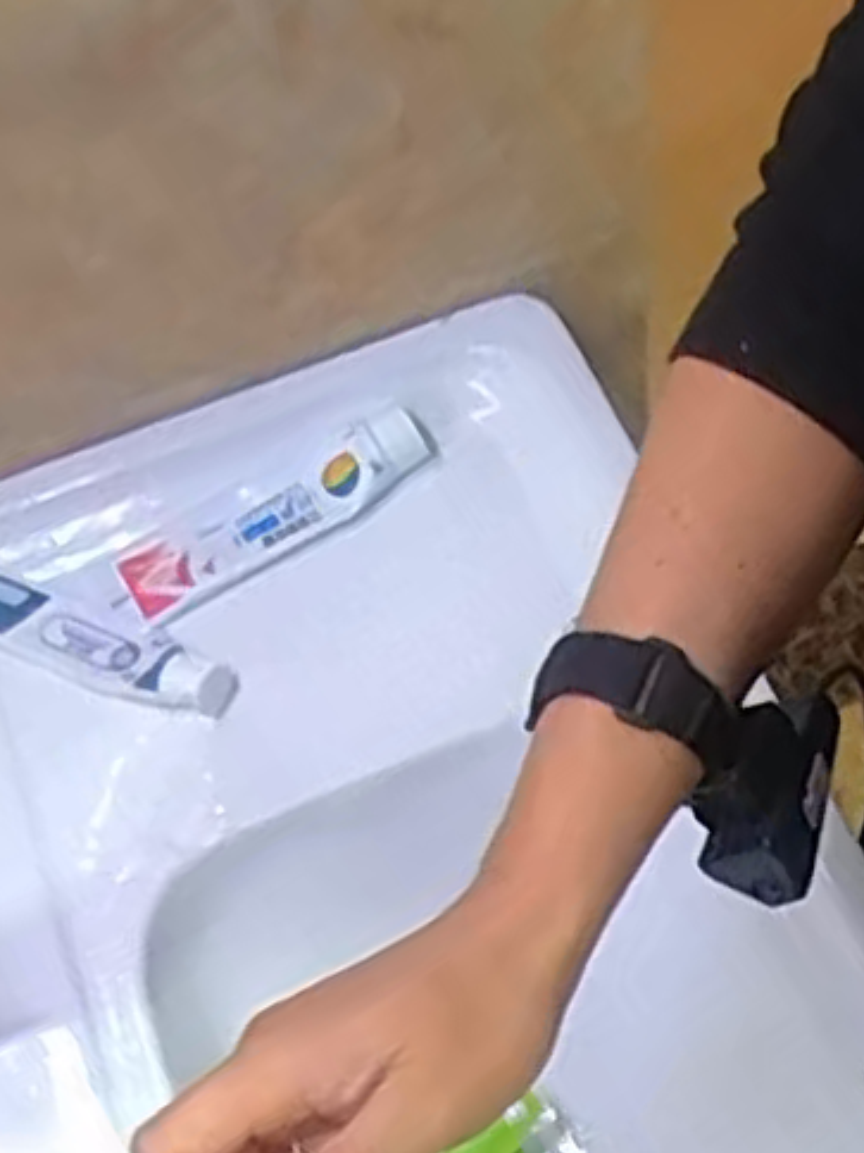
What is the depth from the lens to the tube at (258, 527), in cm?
79.0
